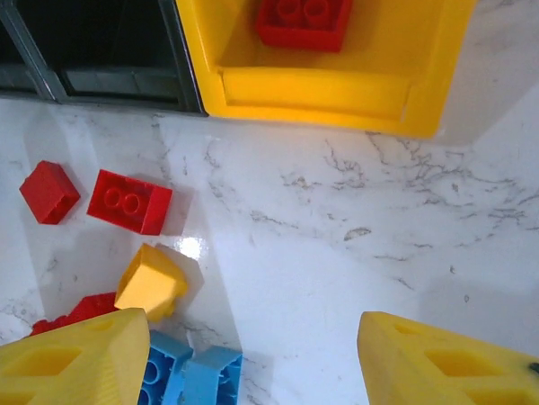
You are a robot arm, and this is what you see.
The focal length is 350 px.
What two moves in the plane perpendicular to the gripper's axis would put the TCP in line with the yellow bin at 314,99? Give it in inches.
Go 1.2 in to the right and 1.6 in up.

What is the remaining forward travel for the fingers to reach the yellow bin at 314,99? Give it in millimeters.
That'd be 107 mm.

